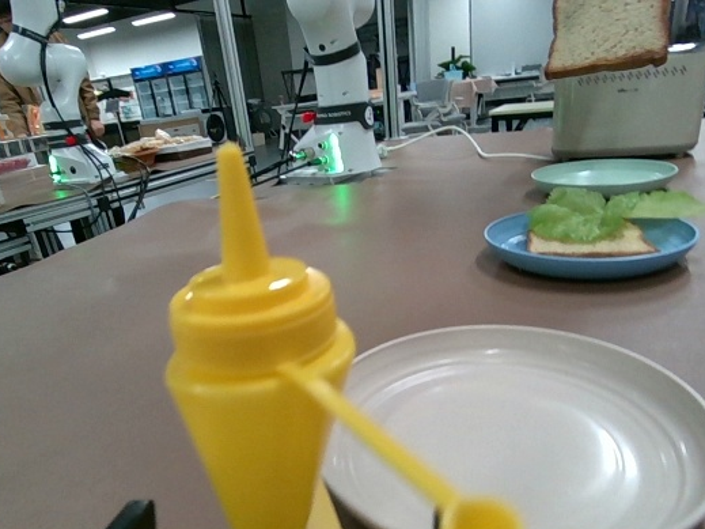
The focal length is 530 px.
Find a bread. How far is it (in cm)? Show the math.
Position in the image: (599, 34)
Opposite edges: (553, 39), (669, 39)
Span in pixels = 669 - 553 = 116 px
Actual span ≈ 16.9 cm
Depth = focal length · actual span / span in pixels = 530 · 16.9 / 116 = 77.2 cm
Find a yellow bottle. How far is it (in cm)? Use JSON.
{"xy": [253, 316], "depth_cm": 9.9}
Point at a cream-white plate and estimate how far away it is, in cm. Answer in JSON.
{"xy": [554, 422], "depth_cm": 28.9}
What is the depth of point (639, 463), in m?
0.250
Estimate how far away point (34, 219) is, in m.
1.379
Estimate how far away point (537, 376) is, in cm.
32.6
